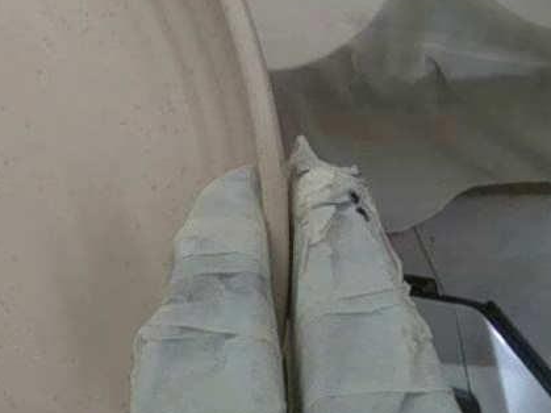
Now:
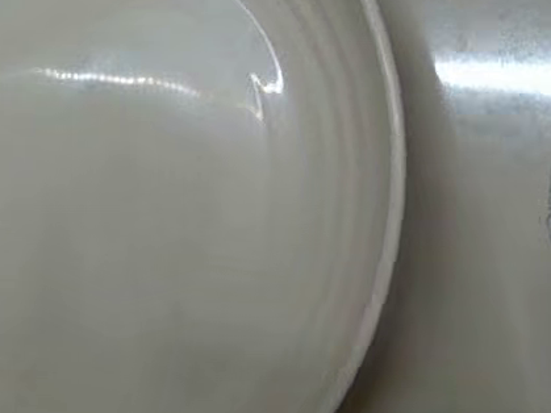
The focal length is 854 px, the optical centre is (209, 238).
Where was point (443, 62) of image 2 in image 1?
out of view
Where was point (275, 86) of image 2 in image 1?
out of view
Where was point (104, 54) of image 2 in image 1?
out of view
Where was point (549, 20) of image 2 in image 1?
out of view
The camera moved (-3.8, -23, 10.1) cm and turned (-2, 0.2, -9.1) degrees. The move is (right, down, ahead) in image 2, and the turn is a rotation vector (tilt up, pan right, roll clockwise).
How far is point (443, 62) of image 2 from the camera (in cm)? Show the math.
Match in image 1: out of view, so can't triangulate
Estimated depth ≈ 19.6 cm
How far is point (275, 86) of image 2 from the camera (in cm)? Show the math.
Match in image 1: out of view, so can't triangulate
Estimated depth ≈ 21.5 cm
